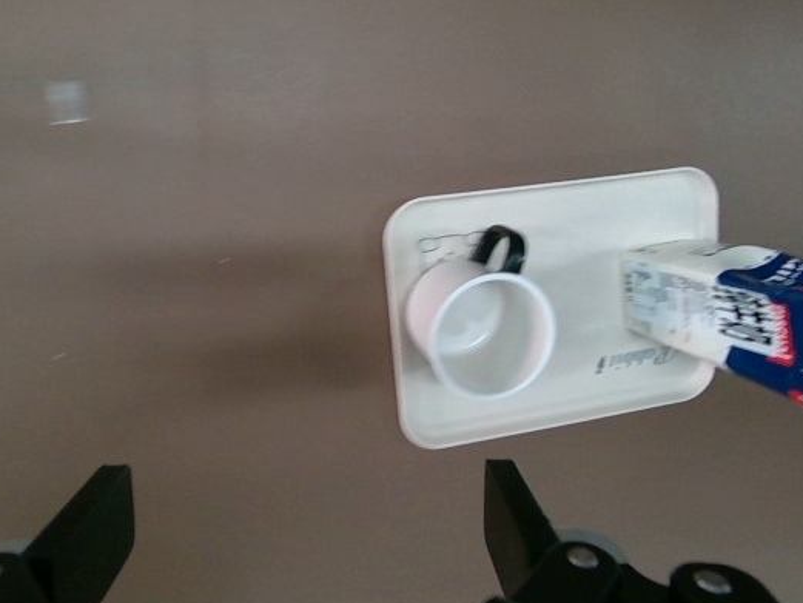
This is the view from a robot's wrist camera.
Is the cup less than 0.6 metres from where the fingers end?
yes
